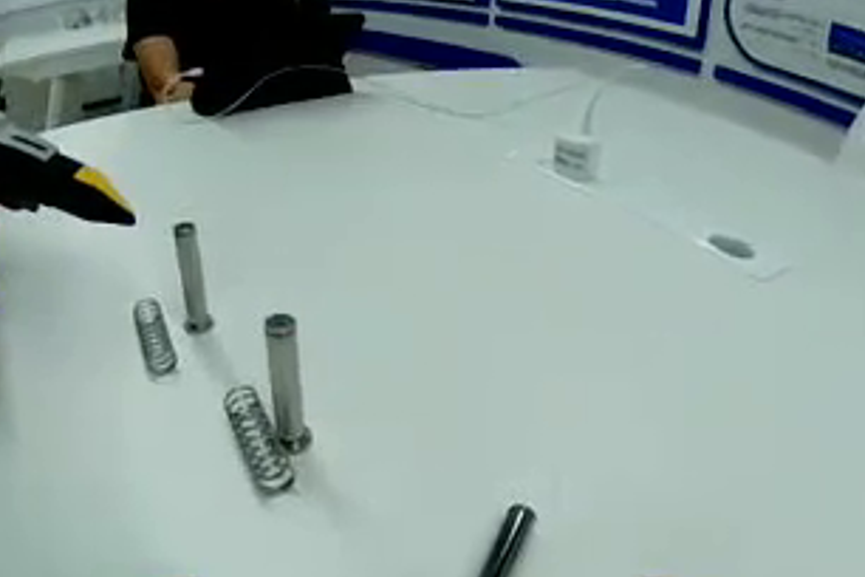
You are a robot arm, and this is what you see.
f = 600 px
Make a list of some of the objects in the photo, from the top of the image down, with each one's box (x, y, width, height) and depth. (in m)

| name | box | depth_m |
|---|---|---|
| white power adapter | [554, 133, 48, 51] | 0.514 |
| metal pin | [172, 221, 43, 113] | 0.285 |
| metal spring | [133, 297, 45, 79] | 0.288 |
| metal pin | [266, 314, 45, 139] | 0.228 |
| metal spring | [223, 385, 71, 107] | 0.217 |

